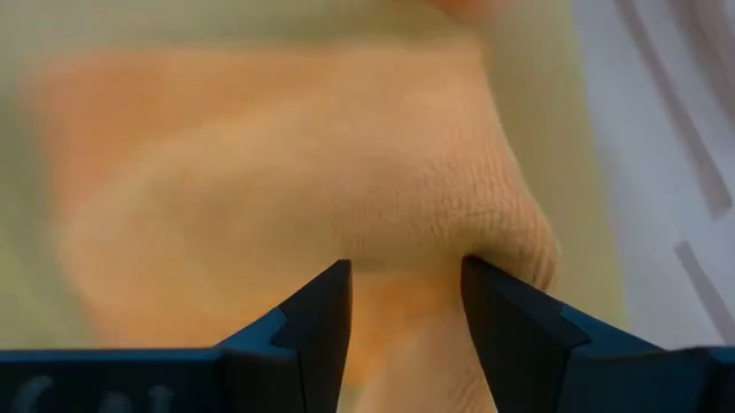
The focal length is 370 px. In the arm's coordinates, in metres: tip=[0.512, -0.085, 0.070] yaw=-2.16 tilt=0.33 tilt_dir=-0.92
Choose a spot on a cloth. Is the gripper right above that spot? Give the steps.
Cloth: pixel (256, 161)
Where the gripper would land: (398, 267)
Offset right in the image ≈ -0.051 m
Offset up in the image ≈ 0.037 m
Image right, in the arm's axes = (cos(yaw), sin(yaw)) = (cos(-2.16), sin(-2.16)) = (-0.556, -0.831)
Image up, in the arm's axes = (-sin(yaw), cos(yaw)) = (0.831, -0.556)
Move = offset right · image right + offset up · image up = -0.051 · (-0.556, -0.831) + 0.037 · (0.831, -0.556) = (0.059, 0.022) m
Target = tip + move = (0.512, -0.085) + (0.059, 0.022) = (0.571, -0.063) m
Distance to move = √(0.059² + 0.022²) = 0.063 m
Lined up (within 0.02 m)? 0.063 ≥ 0.02, so no
